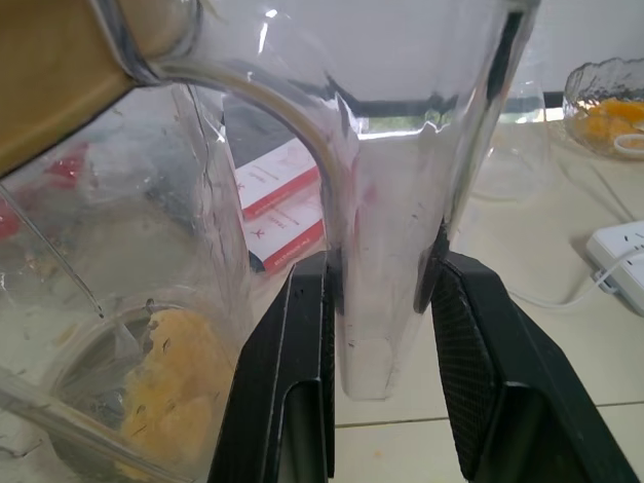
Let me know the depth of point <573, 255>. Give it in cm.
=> approx. 39.9cm
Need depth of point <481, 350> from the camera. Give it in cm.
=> approx. 6.2cm
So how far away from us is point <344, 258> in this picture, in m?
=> approx. 0.081m
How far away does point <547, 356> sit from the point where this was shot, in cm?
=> approx. 6.2cm
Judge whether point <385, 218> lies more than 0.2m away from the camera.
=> no
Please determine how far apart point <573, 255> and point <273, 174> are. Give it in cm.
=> approx. 31.2cm
